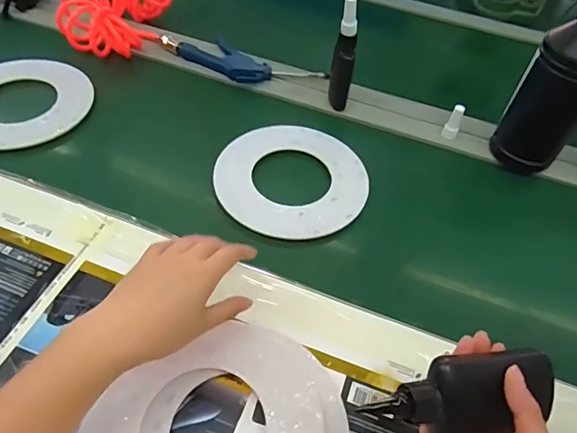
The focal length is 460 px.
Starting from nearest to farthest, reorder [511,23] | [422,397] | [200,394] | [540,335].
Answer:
[422,397] < [200,394] < [540,335] < [511,23]

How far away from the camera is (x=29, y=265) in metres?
0.482

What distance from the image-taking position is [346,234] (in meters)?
0.559

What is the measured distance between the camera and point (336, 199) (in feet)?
1.857

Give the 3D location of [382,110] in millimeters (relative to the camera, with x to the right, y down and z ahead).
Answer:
(146, -165, 708)

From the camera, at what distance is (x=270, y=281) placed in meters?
0.487

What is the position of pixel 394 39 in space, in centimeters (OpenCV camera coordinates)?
(25.1, -42.0, 108.0)

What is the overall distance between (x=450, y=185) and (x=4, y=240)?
0.541m

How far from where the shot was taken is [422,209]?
1.901 ft

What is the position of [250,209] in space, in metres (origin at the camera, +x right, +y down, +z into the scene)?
(-0.046, -0.008, 0.547)

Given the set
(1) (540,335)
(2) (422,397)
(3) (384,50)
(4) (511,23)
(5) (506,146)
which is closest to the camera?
(2) (422,397)

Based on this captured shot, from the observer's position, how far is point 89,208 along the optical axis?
1.726 feet

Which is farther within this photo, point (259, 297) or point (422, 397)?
point (259, 297)

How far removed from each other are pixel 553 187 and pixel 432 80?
0.611 m

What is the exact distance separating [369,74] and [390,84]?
6.3cm

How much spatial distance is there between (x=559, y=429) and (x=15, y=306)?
1.802ft

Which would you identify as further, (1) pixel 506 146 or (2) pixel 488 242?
(1) pixel 506 146

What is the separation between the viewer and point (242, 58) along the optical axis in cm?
71.8

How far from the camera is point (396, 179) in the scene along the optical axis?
60.4cm

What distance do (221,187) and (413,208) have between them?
24.2 cm

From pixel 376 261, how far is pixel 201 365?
0.246m

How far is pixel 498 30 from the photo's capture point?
91.6cm

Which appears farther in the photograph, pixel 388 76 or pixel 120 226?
pixel 388 76
